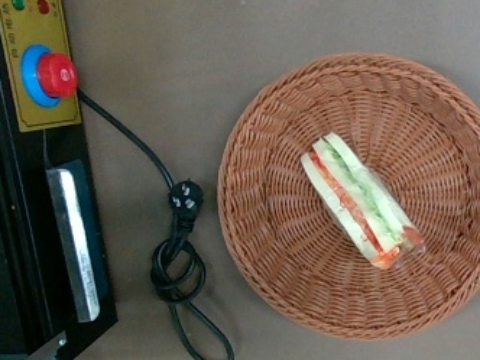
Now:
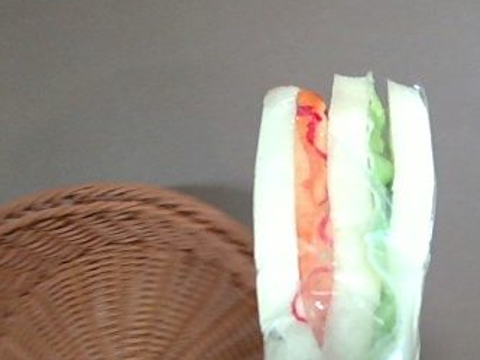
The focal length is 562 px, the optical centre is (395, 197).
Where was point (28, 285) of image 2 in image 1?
[308, 107]
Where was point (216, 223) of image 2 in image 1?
[456, 94]
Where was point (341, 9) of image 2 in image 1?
out of view
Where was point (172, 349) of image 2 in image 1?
[393, 162]
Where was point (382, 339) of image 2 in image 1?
moved
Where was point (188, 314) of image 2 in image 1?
[408, 143]
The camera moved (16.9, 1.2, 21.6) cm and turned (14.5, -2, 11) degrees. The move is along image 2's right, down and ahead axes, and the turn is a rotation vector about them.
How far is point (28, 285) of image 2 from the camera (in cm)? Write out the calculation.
In image 1: (308, 107)
Lens distortion: small
Without the rotation = (308, 107) rotated by (-14.5, 2, -11) degrees = (327, 266)
Shift in x = 327 - 28 = 299 px
Pixels from centre = 327 - 395 = -68 px
Depth = (focal length * move right - pixels from centre * move ahead) / shift = (562 * 16.9 - (-68) * 21.6) / 299 = (9497.8 - (-1468.8)) / 299 = 10966.6 / 299 = 36.7 cm
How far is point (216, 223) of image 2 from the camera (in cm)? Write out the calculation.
In image 1: (456, 94)
Lens distortion: small
Without the rotation = (456, 94) rotated by (-14.5, 2, -11) degrees = (468, 225)
Shift in x = 468 - 216 = 252 px
Pixels from centre = 468 - 395 = 73 px
Depth = (focal length * move right - pixels from centre * move ahead) / shift = (562 * 16.9 - 73 * 21.6) / 252 = (9497.8 - 1576.8) / 252 = 7921 / 252 = 31.4 cm
